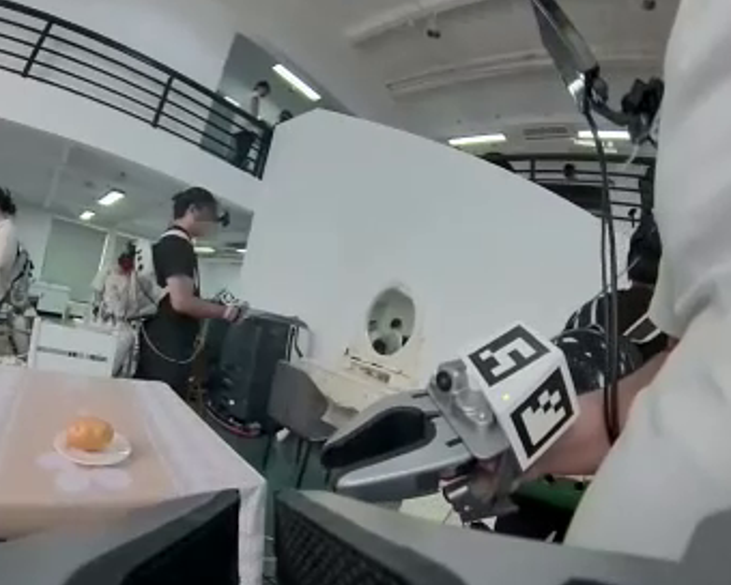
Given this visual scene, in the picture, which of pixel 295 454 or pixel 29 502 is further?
pixel 295 454

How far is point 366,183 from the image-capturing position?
3.33 metres

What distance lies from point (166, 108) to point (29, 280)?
279.0cm

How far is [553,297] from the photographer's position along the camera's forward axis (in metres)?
2.33

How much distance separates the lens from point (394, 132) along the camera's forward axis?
10.813 feet

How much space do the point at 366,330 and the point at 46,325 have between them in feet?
7.91

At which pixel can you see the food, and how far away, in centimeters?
(87, 433), 40.5 centimeters

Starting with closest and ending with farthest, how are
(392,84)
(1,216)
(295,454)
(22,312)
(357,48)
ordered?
(1,216), (22,312), (295,454), (357,48), (392,84)

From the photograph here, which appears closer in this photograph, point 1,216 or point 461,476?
point 461,476

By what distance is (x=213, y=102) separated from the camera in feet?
12.05

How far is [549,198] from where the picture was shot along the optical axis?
247.3 cm

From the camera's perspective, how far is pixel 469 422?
9.37 inches

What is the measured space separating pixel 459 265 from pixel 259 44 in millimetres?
4503

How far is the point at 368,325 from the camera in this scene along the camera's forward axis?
2.92m

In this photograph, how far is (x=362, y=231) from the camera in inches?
127.05

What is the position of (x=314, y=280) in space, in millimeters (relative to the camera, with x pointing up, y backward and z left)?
(128, -3351, 512)

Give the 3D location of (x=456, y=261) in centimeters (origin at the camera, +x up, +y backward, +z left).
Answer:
(25.4, -272.8, -73.9)

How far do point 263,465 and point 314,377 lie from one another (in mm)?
825
